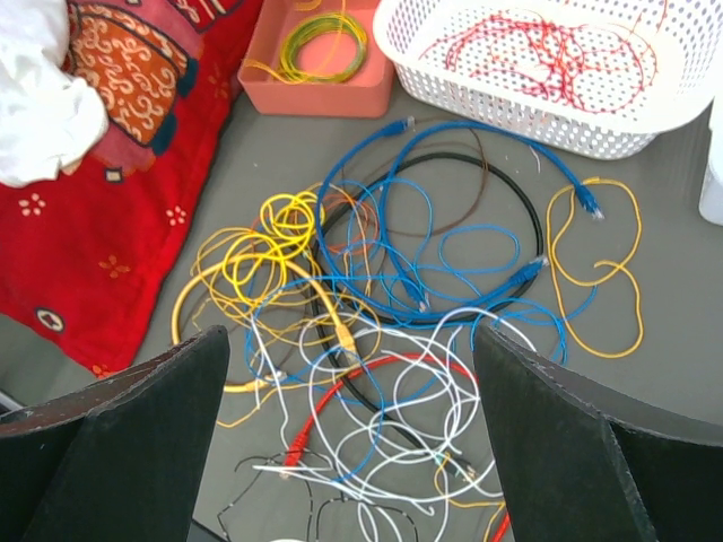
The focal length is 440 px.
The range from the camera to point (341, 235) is 50.8 centimetres.
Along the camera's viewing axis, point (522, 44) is 56.1 centimetres out.
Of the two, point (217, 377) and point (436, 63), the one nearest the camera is point (217, 377).
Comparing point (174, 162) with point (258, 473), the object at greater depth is point (174, 162).
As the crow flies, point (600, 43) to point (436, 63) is 20.1 centimetres.
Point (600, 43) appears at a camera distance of 54.2 centimetres.
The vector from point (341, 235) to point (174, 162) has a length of 21.8 centimetres.
